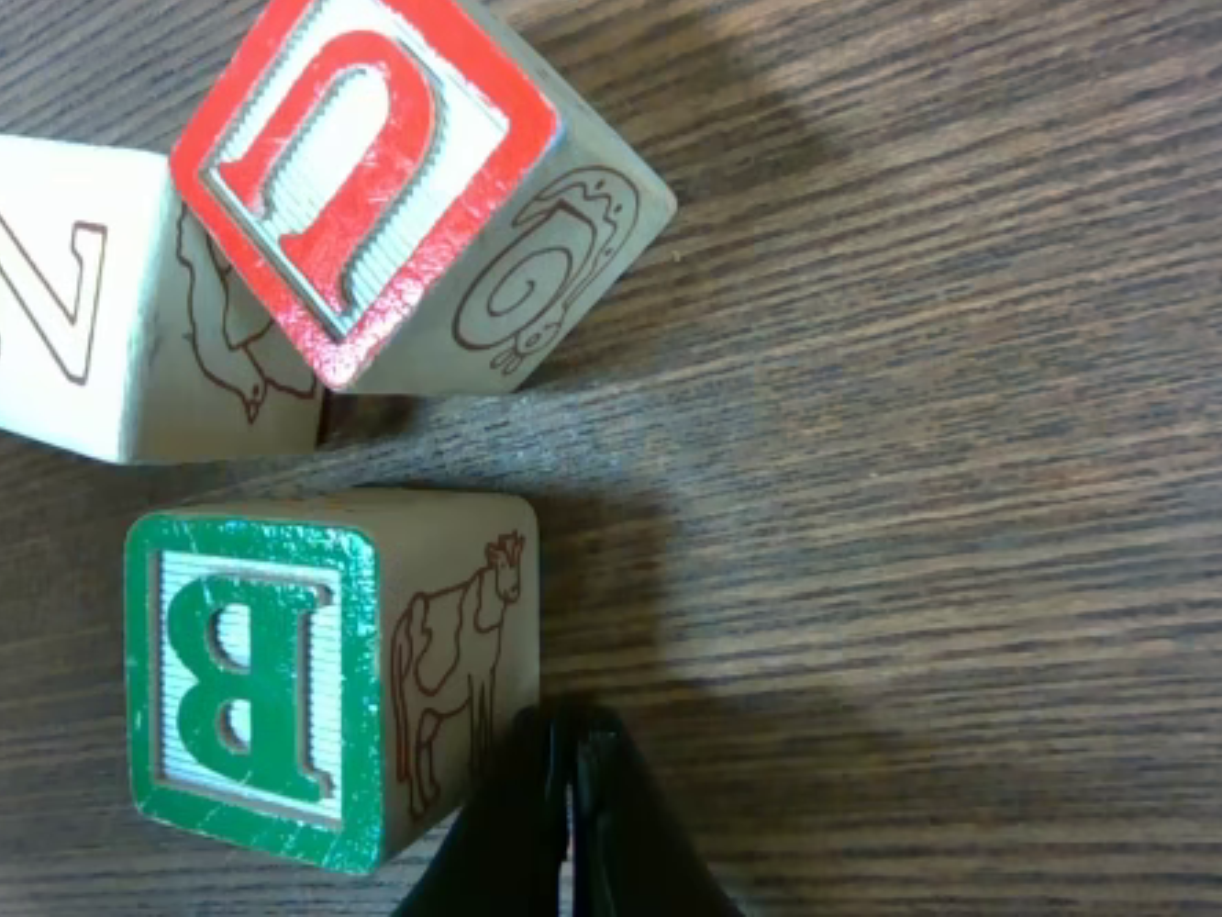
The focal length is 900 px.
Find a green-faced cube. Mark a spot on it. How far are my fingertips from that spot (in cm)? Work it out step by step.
Where the fingertips would meet: at (567, 747), depth ≈ 9.5 cm
Green-faced cube: at (331, 615), depth ≈ 7.5 cm
Ahead = object depth − fingertip depth = 7.5 − 9.5 = -2.0 cm
Right of the fingertips ≈ -2.0 cm
Down from the fingertips ≈ -1.8 cm
Distance = √(ahead² + right² + down²) = √((-2.0)² + (-2.0)² + (-1.8)²) = 3.4 cm
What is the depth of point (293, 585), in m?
0.076
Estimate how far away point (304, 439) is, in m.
0.108
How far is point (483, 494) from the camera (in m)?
0.095
